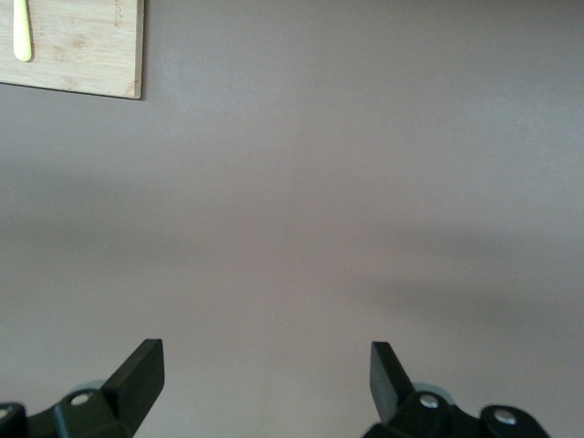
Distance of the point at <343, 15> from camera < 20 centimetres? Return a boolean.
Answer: False
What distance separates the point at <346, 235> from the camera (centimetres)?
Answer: About 50.4 centimetres.
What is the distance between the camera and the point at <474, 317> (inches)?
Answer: Around 20.0 inches.
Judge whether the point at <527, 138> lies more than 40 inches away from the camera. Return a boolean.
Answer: False
